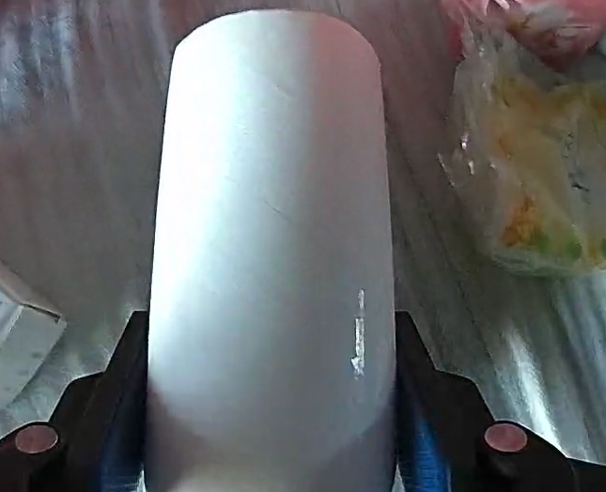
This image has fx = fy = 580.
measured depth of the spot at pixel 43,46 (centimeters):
14
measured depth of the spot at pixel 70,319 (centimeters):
12
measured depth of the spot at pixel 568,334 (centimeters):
14
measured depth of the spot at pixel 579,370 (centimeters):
14
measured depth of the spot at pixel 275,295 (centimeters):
9
